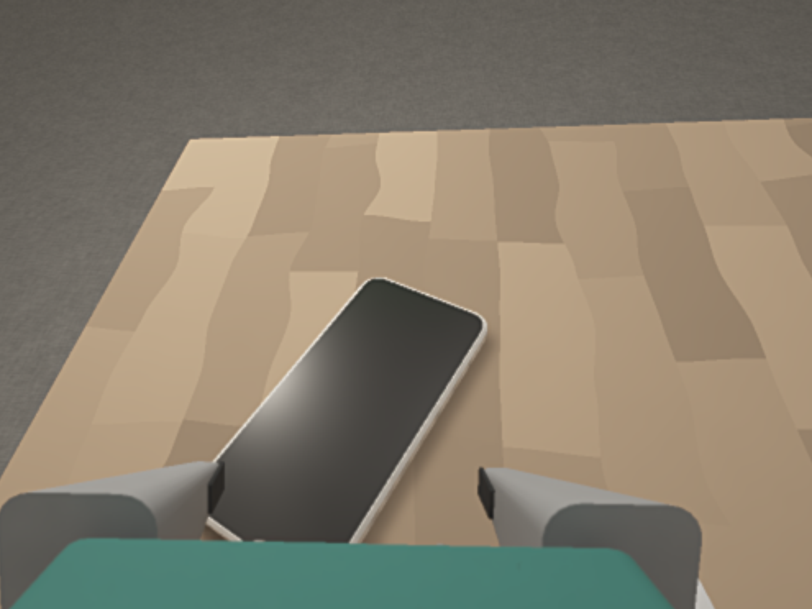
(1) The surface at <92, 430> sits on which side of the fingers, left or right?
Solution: left
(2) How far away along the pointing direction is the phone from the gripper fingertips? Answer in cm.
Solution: about 8.0 centimetres
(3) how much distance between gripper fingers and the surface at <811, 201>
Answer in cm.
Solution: about 31.6 centimetres
